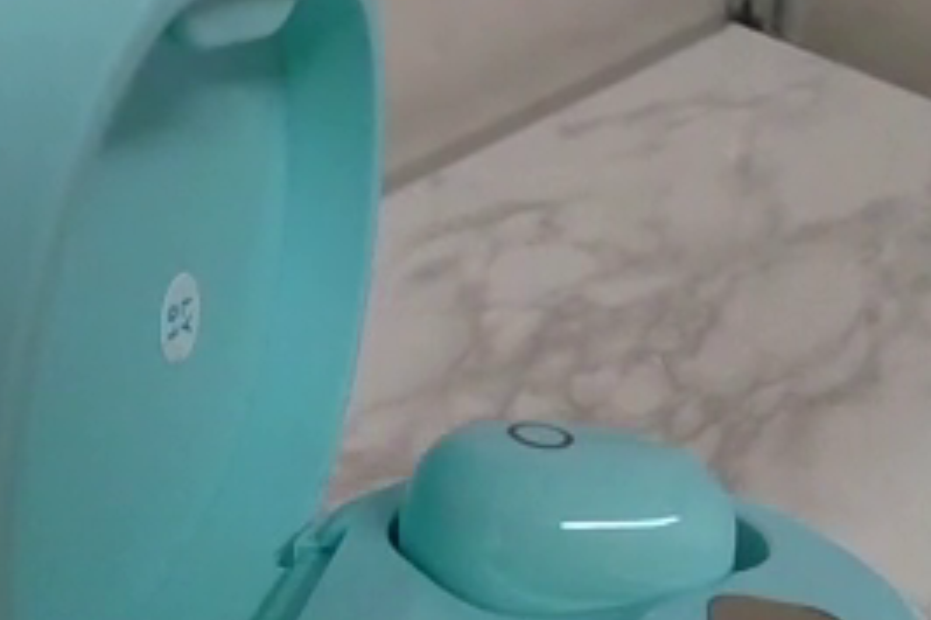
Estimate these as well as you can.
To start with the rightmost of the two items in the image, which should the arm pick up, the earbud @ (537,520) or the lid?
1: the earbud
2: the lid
1
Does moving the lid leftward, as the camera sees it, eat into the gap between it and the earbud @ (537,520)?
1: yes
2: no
2
